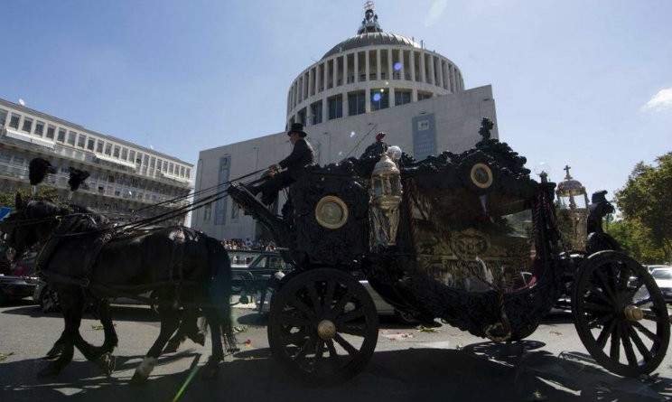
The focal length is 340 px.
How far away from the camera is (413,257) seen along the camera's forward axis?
14.6ft

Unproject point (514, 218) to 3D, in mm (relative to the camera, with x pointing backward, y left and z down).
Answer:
(-5531, -2861, 275)

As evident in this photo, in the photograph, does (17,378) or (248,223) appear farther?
(248,223)

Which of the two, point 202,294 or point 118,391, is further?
point 202,294

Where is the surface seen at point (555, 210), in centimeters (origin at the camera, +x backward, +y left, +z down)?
(-523, -333, 15)

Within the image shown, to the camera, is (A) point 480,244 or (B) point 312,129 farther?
(B) point 312,129

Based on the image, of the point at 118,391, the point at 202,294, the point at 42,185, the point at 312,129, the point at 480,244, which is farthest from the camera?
the point at 312,129

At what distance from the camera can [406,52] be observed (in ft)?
153

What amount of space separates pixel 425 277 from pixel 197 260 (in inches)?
113

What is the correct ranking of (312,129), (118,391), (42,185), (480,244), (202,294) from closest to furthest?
(118,391) < (202,294) < (480,244) < (42,185) < (312,129)

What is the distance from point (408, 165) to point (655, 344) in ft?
12.7

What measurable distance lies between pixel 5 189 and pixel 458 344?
51633 mm

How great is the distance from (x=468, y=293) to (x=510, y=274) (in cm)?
137

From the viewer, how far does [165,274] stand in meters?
4.27

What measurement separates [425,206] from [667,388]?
3.34 metres

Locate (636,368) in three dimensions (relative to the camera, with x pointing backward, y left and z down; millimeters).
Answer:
(-4145, -3610, 2008)

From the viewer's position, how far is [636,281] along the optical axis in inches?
191

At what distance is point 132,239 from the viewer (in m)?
4.54

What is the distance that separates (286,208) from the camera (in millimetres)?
5035

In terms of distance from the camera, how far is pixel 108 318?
4.87 meters

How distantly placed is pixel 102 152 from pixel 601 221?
6238cm

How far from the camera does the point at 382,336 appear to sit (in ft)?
22.9

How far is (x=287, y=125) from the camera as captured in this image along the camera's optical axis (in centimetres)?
5506
